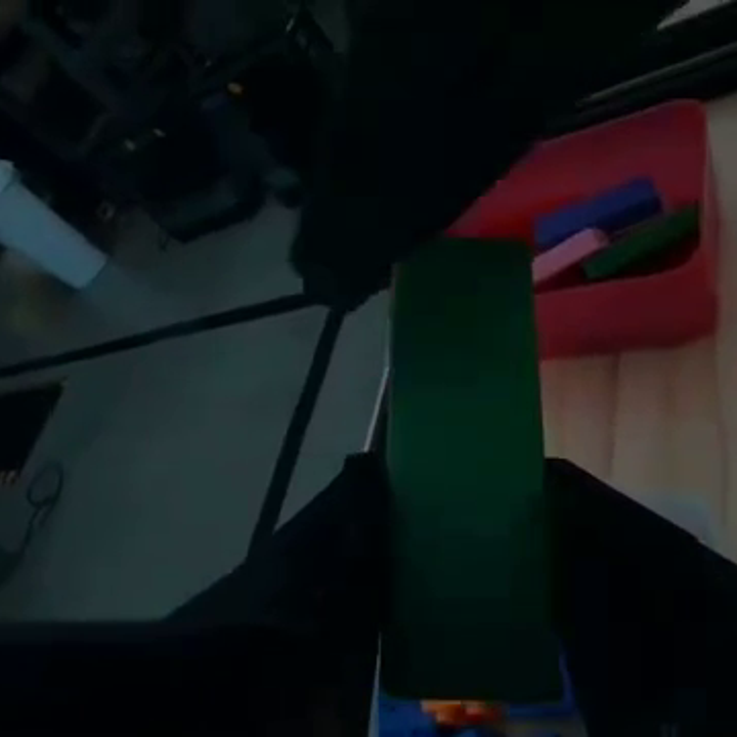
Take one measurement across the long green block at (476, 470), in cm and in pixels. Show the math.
Physical size ≈ 2.3 cm
Opposite edges: (389, 470), (543, 470)
Size in pixels = 543 - 389 = 154 px
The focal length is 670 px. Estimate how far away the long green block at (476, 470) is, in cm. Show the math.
Depth = focal length × physical size / size in pixels = 670 × 2.3 / 154 = 10.0 cm
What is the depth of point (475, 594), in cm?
9.5
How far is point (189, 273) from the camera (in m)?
2.774
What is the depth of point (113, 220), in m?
3.598
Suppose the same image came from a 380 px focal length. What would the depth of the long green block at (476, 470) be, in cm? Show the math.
Depth = focal length × physical size / size in pixels = 380 × 2.3 / 154 = 5.7 cm
